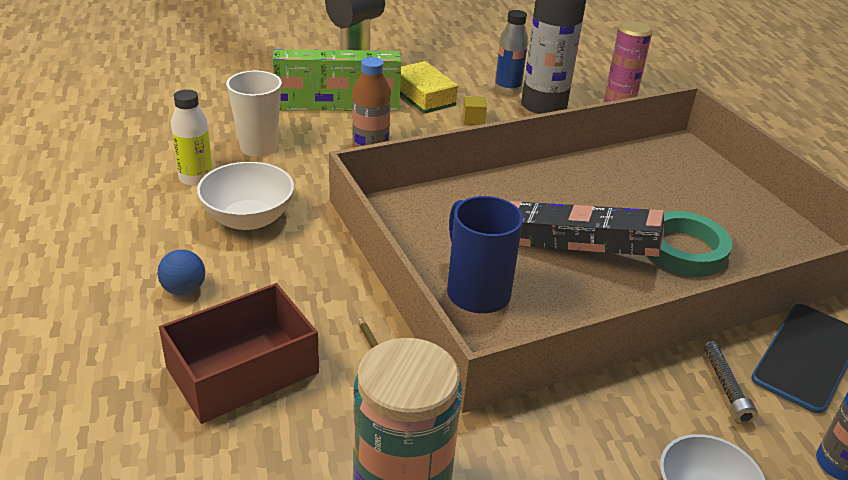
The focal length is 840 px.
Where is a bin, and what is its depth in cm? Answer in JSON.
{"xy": [235, 342], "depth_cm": 90.2}
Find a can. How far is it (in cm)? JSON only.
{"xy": [628, 61], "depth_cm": 132.8}
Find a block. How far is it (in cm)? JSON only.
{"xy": [474, 110], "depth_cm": 129.9}
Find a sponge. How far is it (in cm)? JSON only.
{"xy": [427, 87], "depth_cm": 132.5}
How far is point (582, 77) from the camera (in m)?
1.47
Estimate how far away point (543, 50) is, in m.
1.29
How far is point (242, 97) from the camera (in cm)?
113.9
